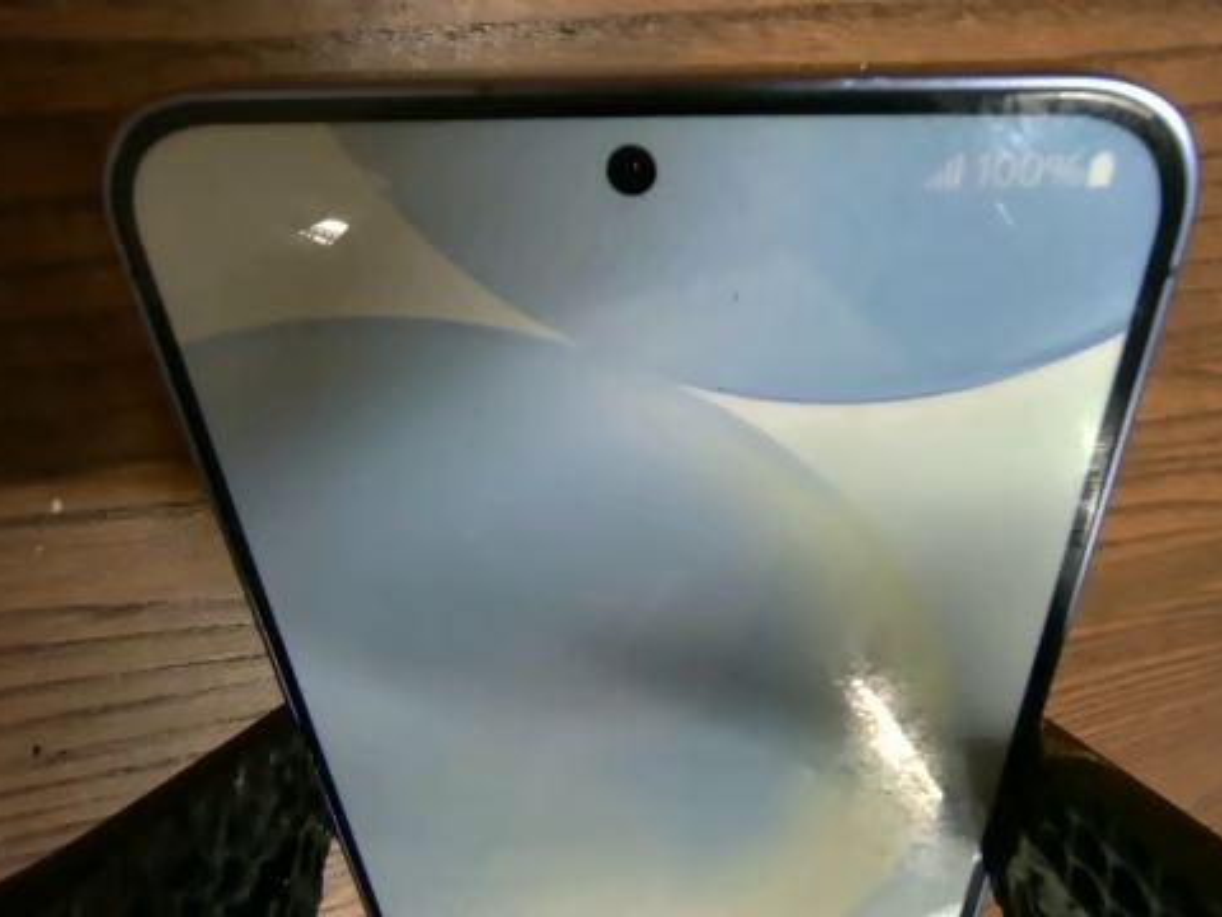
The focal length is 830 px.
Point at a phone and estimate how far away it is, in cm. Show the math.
Pixel: (658, 365)
Endpoints: (212, 496), (1106, 496)
Apparent size = 1106 - 212 = 894 px
Physical size ≈ 8.1 cm
Depth = focal length * physical size / apparent size = 830 * 8.1 / 894 = 7.5 cm
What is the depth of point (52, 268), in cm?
9.3
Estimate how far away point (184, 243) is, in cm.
6.4
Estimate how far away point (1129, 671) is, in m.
0.233
